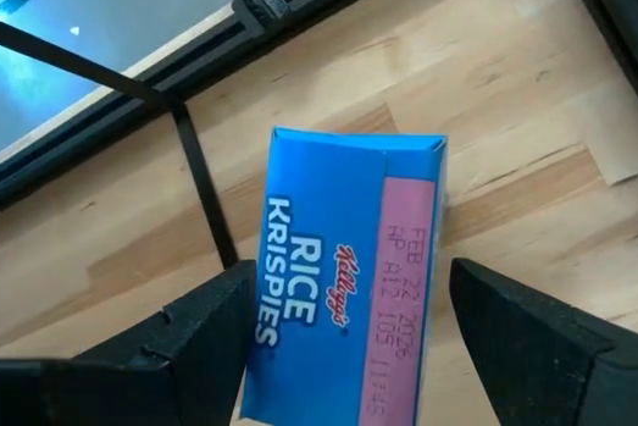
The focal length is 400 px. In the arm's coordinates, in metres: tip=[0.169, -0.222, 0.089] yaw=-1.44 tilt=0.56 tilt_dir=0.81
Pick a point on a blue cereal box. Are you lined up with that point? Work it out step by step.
Blue cereal box: at (344, 274)
Where the gripper would land: (358, 273)
Error right in the image ≈ 0.004 m
Error up in the image ≈ 0.001 m
Image right, in the arm's axes = (cos(yaw), sin(yaw)) = (cos(-1.44), sin(-1.44)) = (0.130, -0.991)
Image up, in the arm's axes = (-sin(yaw), cos(yaw)) = (0.991, 0.130)
Move = error right × image right + error up × image up = 0.004 × (0.130, -0.991) + 0.001 × (0.991, 0.130) = (0.002, -0.004) m
Goal = tip + move = (0.169, -0.222) + (0.002, -0.004) = (0.171, -0.226) m
Distance to move = √(0.002² + (-0.004)²) = 0.004 m
Lined up (within 0.02 m)? 0.004 < 0.02, so yes
